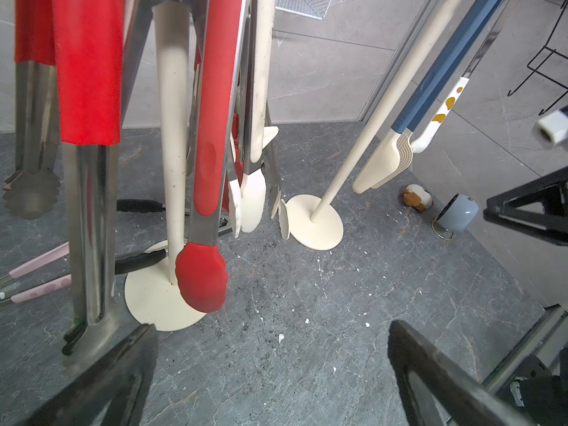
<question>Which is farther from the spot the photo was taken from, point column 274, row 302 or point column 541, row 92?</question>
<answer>point column 541, row 92</answer>
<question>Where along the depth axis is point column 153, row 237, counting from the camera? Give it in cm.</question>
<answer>39.9 cm</answer>
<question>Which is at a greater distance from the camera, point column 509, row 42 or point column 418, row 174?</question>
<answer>point column 418, row 174</answer>
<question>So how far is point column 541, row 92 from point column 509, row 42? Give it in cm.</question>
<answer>13.8 cm</answer>
